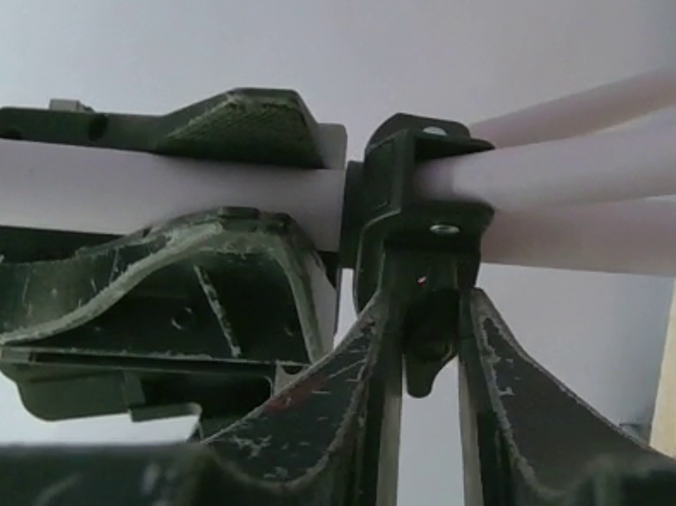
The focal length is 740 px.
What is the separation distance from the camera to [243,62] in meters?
0.632

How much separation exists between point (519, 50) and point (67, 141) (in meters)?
0.498

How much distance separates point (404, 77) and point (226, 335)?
1.555ft

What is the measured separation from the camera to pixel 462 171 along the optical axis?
145 millimetres

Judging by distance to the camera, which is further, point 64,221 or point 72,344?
point 72,344

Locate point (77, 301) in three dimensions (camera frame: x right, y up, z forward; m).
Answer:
(-0.061, -0.011, 0.190)

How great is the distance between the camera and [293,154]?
16.3 cm

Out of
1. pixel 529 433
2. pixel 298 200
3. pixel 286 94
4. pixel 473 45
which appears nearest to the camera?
pixel 529 433

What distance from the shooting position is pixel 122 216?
0.166 meters

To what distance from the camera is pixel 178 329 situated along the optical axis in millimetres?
209

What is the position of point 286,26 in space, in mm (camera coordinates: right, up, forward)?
(-42, 192, 626)

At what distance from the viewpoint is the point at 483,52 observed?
2.051 feet

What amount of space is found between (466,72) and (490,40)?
1.38 inches

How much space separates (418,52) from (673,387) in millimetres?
358

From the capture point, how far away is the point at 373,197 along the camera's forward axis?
153 mm

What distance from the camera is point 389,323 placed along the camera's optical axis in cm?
12.3

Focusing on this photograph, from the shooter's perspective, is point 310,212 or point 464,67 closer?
point 310,212

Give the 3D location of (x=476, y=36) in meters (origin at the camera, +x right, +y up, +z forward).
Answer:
(0.120, 0.188, 0.622)

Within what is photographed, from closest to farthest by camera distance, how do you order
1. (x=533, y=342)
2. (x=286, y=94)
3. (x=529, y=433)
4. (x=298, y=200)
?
(x=529, y=433)
(x=286, y=94)
(x=298, y=200)
(x=533, y=342)

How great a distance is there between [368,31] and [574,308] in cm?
31.6

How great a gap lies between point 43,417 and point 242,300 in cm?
17.4

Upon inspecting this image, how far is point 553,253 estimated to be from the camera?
16.6 cm

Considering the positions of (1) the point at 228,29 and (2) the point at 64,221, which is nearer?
(2) the point at 64,221
